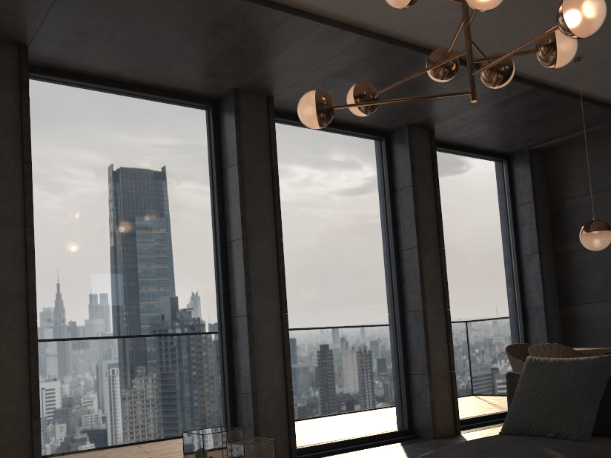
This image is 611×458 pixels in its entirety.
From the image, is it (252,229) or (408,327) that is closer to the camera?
(252,229)

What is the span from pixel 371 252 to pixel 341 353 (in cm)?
104

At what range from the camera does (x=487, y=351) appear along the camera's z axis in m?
6.99

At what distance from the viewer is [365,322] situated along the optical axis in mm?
6064

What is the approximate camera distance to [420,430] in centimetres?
602

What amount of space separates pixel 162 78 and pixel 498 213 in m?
4.20

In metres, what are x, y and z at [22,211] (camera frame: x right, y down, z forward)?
(-1.81, -0.11, 4.23)

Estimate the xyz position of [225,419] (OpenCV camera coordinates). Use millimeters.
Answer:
(-629, 1501, 5041)

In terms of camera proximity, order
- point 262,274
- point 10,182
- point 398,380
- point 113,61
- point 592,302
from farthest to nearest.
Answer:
1. point 592,302
2. point 398,380
3. point 262,274
4. point 113,61
5. point 10,182

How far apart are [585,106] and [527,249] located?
180 centimetres

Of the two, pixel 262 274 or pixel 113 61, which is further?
pixel 262 274

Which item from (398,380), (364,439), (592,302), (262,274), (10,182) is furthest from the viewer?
(592,302)

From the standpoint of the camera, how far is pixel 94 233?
187 inches

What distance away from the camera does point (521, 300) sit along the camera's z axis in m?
7.42

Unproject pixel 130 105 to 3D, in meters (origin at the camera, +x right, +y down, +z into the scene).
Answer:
(-1.33, -0.93, 5.11)

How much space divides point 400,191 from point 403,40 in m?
1.90

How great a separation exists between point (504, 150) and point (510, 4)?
3287 mm

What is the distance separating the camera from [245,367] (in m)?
4.98

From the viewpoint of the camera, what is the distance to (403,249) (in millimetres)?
6364

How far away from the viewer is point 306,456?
207 inches

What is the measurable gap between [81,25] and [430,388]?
4.14 metres

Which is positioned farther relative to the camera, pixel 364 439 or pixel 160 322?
pixel 364 439

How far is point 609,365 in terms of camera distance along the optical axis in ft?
10.5
